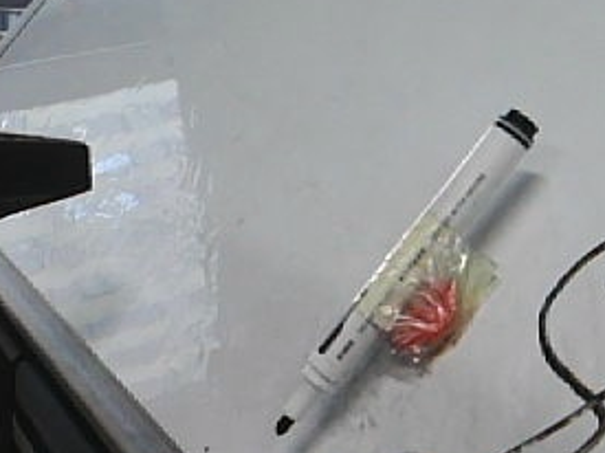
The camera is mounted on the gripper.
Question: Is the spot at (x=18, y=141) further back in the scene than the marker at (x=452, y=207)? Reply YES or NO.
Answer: YES

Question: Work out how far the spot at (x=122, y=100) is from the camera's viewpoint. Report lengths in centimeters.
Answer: About 68.9 cm.

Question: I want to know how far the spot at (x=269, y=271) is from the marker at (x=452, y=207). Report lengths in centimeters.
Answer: ~12.2 cm

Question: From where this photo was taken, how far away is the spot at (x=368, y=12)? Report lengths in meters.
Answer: I'd say 0.534 m.

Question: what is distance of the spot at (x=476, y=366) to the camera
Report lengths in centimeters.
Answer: It's 34.8 cm away.

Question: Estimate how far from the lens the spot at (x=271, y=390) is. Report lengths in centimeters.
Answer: 41.7 cm, roughly.

